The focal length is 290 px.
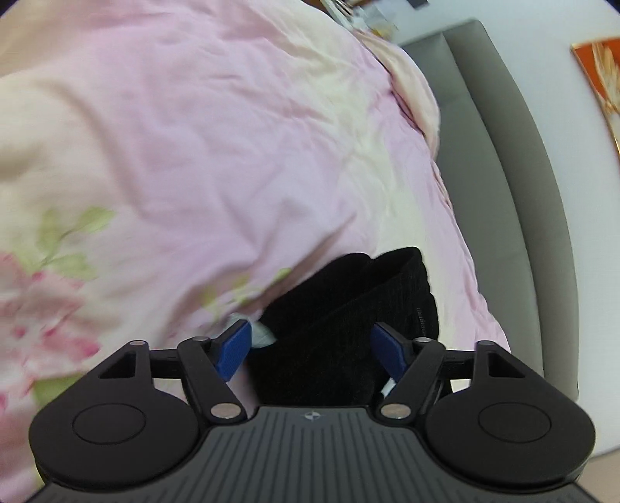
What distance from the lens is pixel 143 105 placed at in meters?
0.14

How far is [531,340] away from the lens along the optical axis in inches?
38.62

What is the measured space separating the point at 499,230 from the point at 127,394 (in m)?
1.22

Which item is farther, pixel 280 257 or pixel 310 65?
pixel 310 65

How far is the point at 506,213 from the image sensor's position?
951mm

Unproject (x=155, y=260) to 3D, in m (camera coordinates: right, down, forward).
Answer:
(-0.090, -0.001, 0.147)

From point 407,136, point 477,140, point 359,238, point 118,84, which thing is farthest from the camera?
point 477,140

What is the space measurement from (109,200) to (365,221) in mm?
285

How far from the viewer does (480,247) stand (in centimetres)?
104.1

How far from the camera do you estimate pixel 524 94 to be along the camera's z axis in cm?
78.2

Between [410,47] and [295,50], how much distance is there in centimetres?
105.8

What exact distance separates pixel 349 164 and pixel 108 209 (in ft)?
0.96

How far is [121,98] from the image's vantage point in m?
0.13

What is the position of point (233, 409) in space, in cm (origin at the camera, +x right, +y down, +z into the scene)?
(-2.0, 3.6, 6.3)

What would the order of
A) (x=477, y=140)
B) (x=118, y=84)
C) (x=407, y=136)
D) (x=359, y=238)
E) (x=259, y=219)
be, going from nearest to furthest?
(x=118, y=84) → (x=259, y=219) → (x=359, y=238) → (x=407, y=136) → (x=477, y=140)

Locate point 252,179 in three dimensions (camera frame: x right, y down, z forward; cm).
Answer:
(-4.9, -6.6, 22.0)

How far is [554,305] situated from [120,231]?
1.42m

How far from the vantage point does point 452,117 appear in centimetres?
98.1

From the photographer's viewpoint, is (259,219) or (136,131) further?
(259,219)

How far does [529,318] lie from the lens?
97.1cm

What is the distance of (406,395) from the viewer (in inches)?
2.68

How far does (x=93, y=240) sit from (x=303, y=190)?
19.0 cm
